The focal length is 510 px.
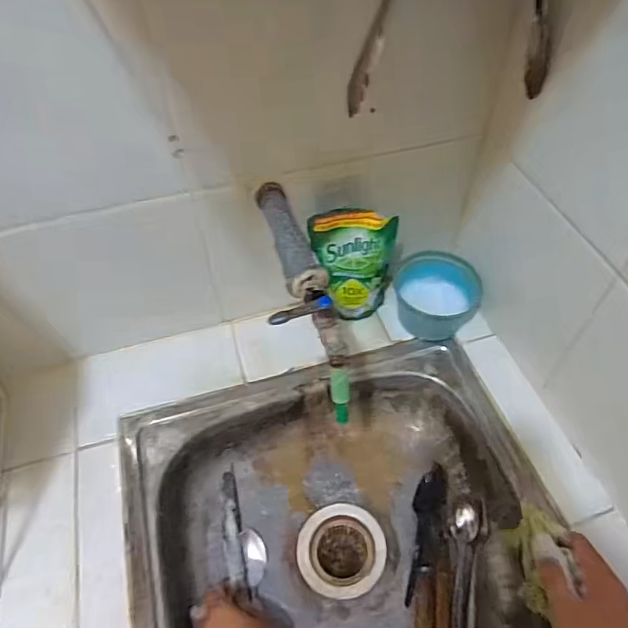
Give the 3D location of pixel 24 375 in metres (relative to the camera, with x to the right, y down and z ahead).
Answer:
(-0.334, 0.071, 0.615)

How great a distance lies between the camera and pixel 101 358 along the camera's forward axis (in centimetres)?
64.0

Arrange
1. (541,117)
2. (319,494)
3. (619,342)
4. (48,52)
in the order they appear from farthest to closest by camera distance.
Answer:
(319,494) → (619,342) → (541,117) → (48,52)

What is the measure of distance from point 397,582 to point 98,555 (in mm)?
328

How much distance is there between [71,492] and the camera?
56.8 cm

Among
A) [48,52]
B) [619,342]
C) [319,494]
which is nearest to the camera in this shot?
[48,52]

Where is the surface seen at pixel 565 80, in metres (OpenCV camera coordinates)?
(0.230, -0.213, 0.446)

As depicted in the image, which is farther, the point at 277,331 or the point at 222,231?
the point at 277,331

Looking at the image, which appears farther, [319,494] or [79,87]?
[319,494]

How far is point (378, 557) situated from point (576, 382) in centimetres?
32.1

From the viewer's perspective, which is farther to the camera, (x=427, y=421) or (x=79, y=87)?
(x=427, y=421)

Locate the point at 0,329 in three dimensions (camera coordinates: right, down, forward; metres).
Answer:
(-0.342, 0.017, 0.582)

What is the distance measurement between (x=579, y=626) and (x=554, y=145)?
1.424ft

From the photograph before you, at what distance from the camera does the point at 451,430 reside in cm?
66.9

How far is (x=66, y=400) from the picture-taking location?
615 mm

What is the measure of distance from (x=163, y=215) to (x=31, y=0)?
0.721 feet

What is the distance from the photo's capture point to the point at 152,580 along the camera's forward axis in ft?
1.691

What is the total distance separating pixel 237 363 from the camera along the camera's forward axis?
2.172ft

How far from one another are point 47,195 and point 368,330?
1.308 feet

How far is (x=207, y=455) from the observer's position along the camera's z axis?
66.1cm

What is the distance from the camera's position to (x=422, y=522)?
62.6 cm

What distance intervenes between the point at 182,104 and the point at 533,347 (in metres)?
0.505

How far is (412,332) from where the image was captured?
682mm
